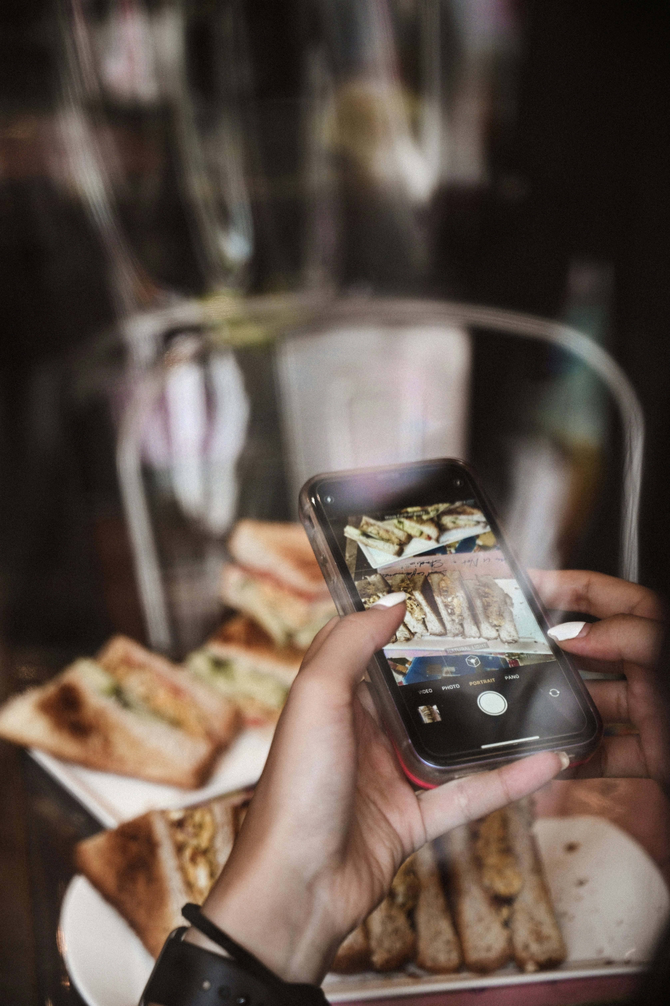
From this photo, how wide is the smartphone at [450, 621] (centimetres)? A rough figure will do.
Approximately 8 centimetres.

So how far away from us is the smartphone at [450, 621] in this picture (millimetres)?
That's 365 millimetres.

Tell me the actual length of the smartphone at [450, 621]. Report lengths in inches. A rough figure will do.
Looks like 6 inches.

